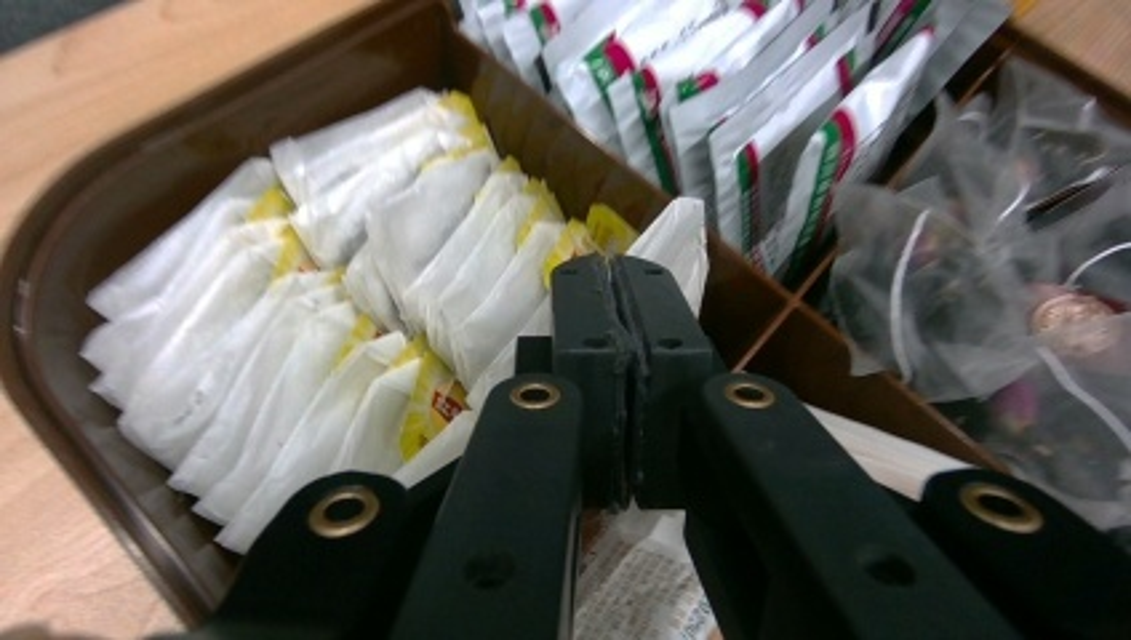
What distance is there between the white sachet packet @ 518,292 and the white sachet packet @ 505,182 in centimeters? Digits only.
3.5

